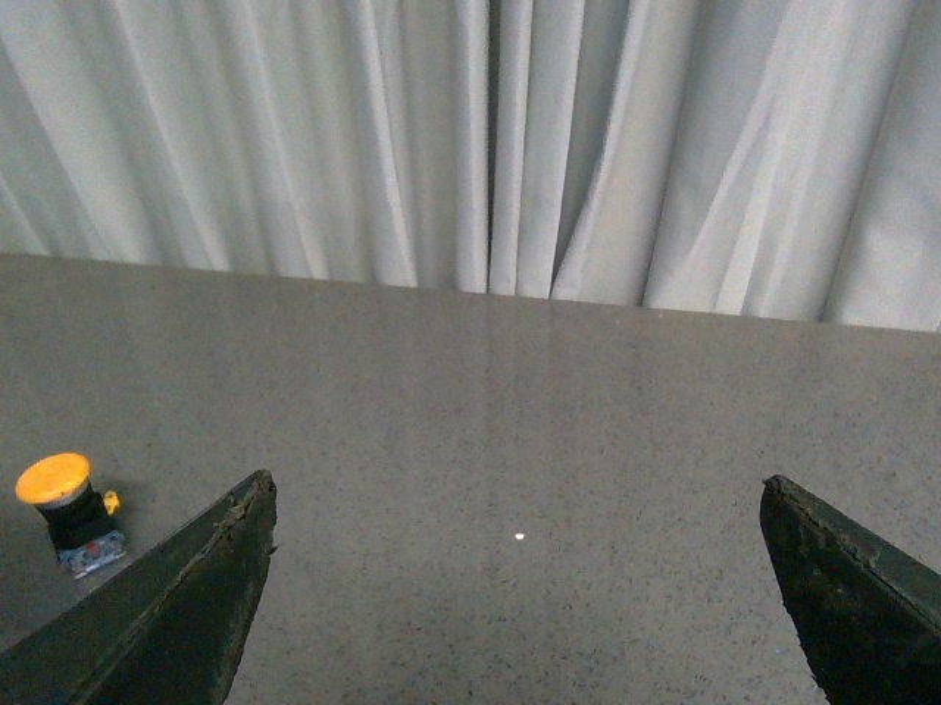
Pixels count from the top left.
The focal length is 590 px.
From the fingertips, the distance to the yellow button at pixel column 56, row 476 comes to 34.9 cm.
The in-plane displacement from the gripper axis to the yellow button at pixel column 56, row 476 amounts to 25.1 cm left and 15.9 cm down.
